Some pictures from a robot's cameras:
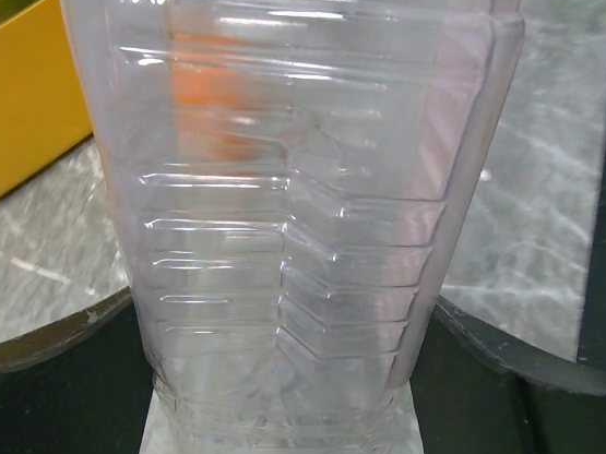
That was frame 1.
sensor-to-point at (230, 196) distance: 0.08 meters
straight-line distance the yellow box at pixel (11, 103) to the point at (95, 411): 0.30 meters
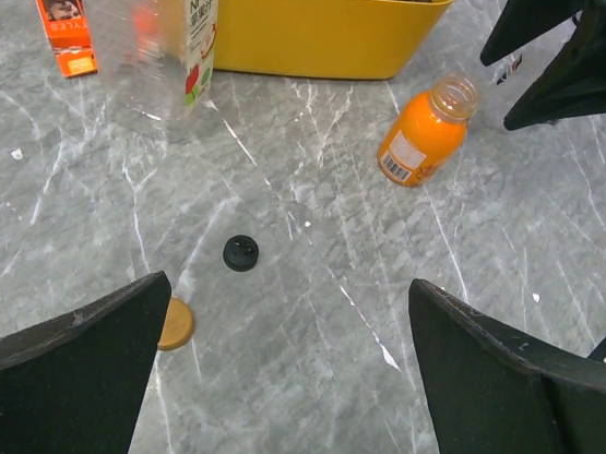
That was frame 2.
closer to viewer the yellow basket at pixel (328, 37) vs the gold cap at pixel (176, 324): the gold cap
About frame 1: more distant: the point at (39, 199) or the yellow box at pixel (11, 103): the point at (39, 199)
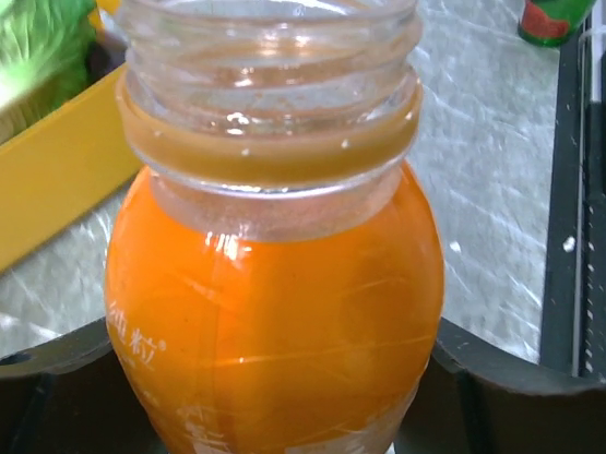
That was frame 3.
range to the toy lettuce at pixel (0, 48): 0.31 meters
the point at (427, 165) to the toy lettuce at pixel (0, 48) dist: 0.36 meters
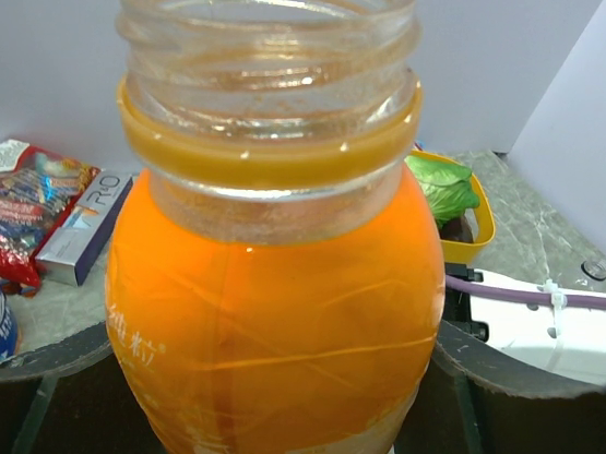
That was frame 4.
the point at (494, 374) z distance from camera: 0.07 meters
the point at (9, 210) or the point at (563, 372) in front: the point at (563, 372)
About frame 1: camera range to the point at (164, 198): 0.08 meters
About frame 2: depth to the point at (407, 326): 0.38 meters
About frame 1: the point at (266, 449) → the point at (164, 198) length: 0.09 meters
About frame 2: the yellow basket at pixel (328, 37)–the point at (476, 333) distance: 0.38 meters
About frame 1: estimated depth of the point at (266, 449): 0.13 meters
